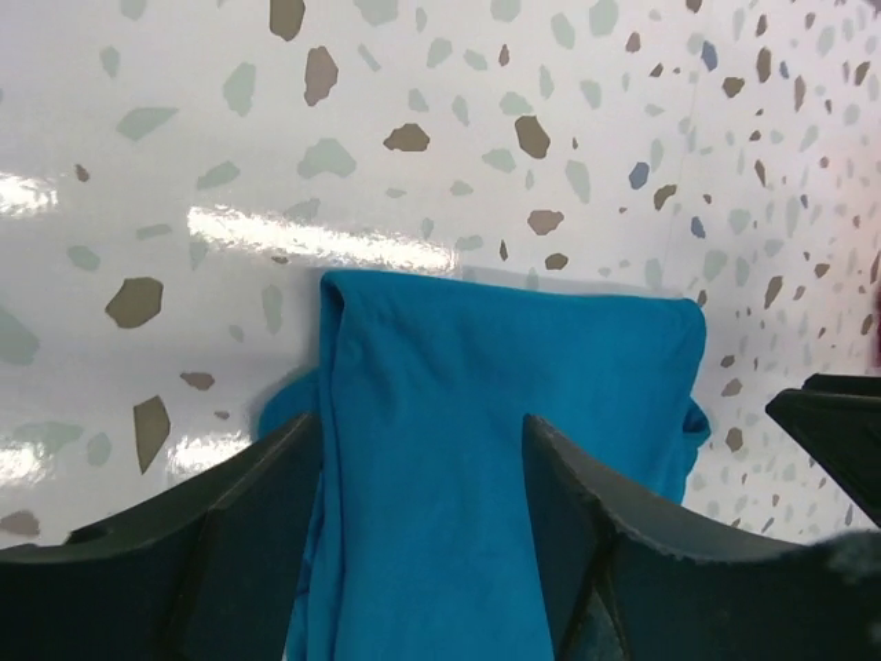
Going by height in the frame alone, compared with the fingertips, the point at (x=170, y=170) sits higher.
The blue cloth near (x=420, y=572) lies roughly 11.8 centimeters from the fingertips.
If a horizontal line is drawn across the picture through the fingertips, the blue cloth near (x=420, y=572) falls below it.
